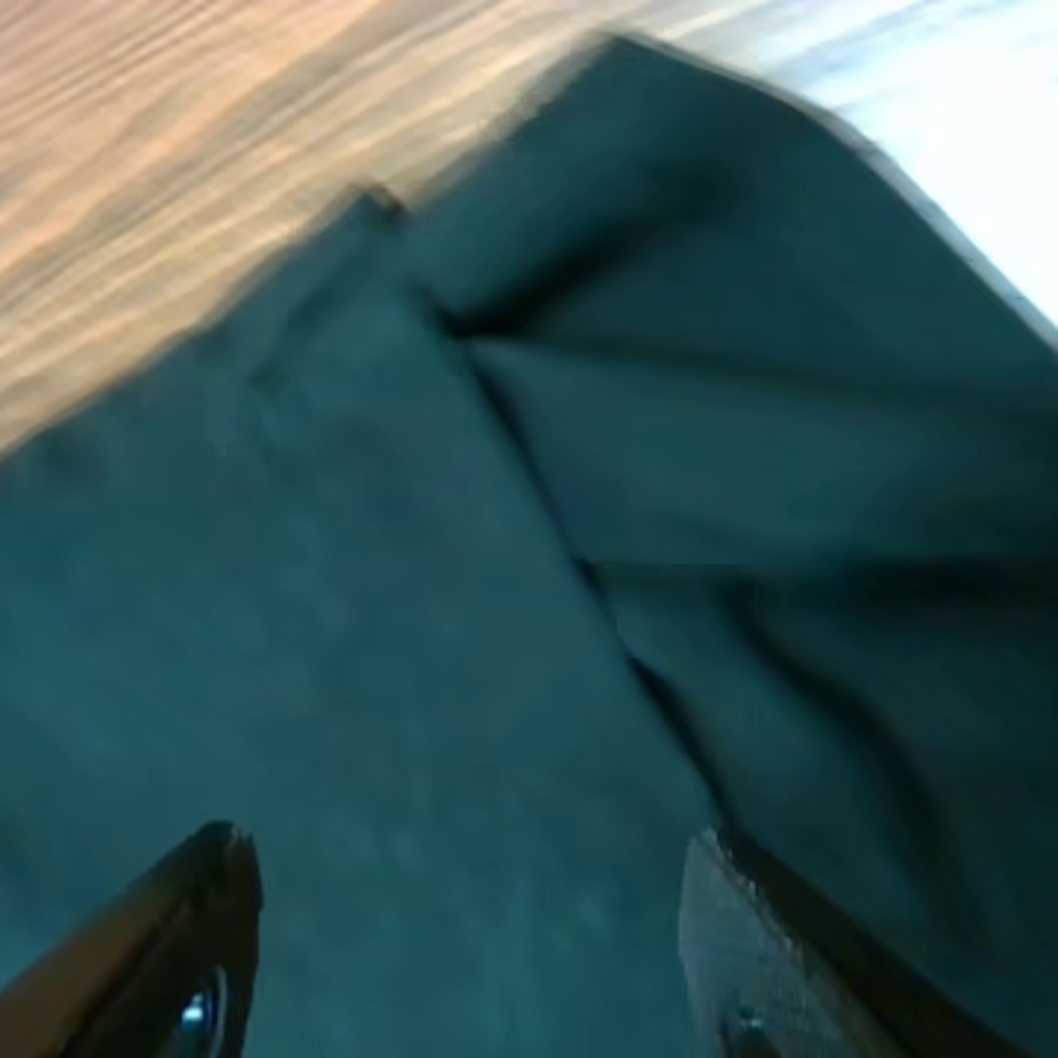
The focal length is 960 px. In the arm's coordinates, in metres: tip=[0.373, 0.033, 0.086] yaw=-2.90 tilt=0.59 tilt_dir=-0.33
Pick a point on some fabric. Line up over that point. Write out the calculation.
Fabric: at (615, 530)
Going straight down, the gripper lands at: (699, 676)
Offset right in the picture ≈ -0.016 m
Offset up in the picture ≈ 0.024 m
Picture right, in the arm's axes = (cos(yaw), sin(yaw)) = (cos(-2.90), sin(-2.90)) = (-0.971, -0.239)
Picture up, in the arm's axes = (-sin(yaw), cos(yaw)) = (0.239, -0.971)
Move = offset right × picture right + offset up × picture up = -0.016 × (-0.971, -0.239) + 0.024 × (0.239, -0.971) = (0.021, -0.019) m
Goal = tip + move = (0.373, 0.033) + (0.021, -0.019) = (0.394, 0.014) m
Distance to move = √(0.021² + (-0.019)²) = 0.028 m
Lined up to begin with (within 0.02 m)? 0.028 ≥ 0.02, so no
